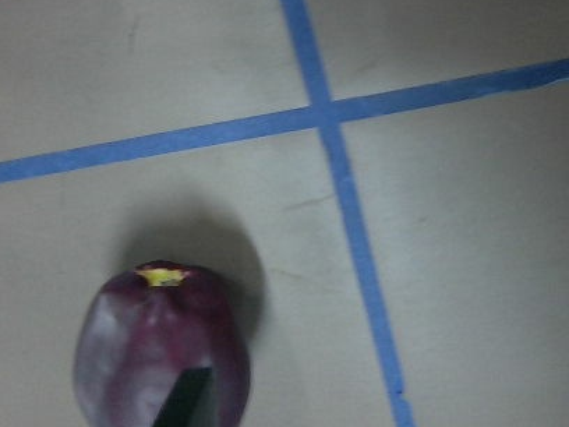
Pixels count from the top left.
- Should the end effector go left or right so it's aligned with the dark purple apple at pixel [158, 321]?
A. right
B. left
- B. left
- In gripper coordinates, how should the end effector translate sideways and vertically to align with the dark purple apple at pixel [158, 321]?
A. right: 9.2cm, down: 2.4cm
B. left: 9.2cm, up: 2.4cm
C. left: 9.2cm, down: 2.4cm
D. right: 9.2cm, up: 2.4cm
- C. left: 9.2cm, down: 2.4cm
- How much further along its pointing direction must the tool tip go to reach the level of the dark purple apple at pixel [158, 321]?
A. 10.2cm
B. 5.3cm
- A. 10.2cm
